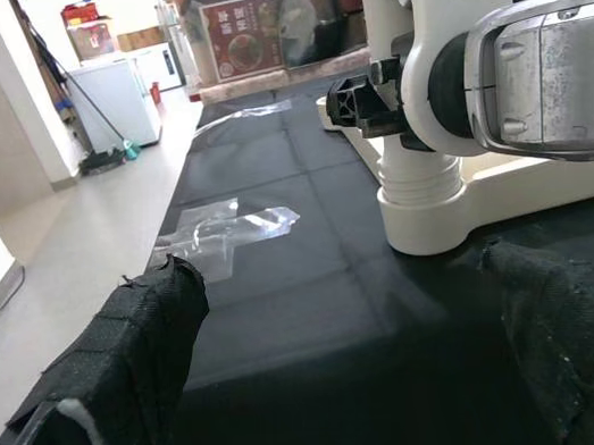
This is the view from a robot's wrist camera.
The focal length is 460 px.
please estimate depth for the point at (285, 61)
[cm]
Maybe 127.2 cm.

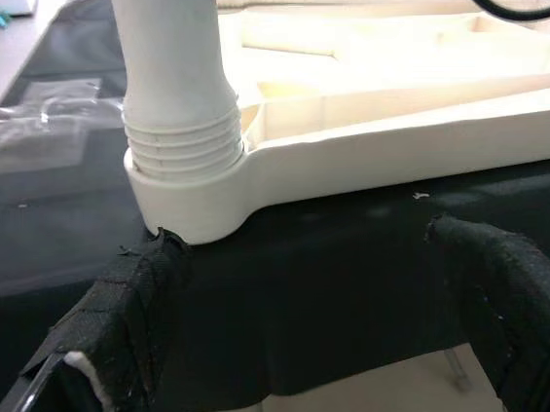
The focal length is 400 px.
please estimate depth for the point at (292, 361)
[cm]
Maybe 23.6 cm.

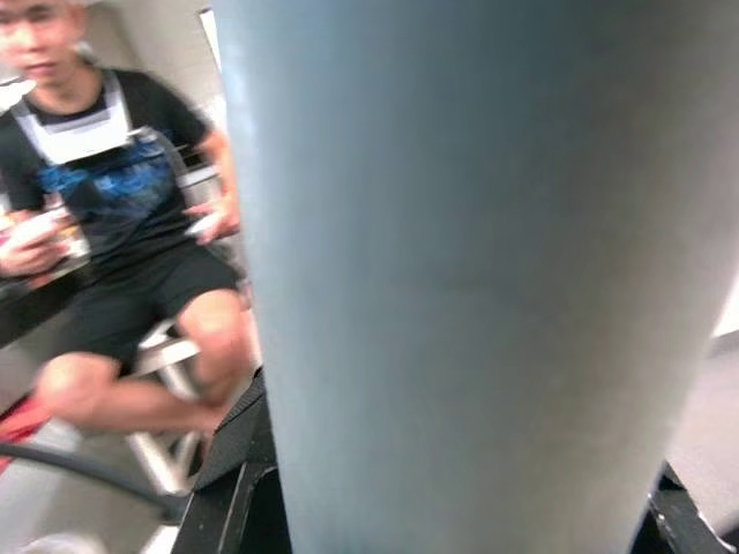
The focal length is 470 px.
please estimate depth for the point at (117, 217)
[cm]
Maybe 105.8 cm.

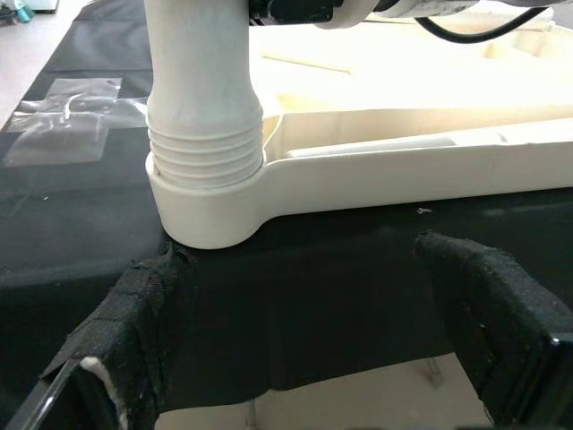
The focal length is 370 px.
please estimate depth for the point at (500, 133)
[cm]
Maybe 22.1 cm.

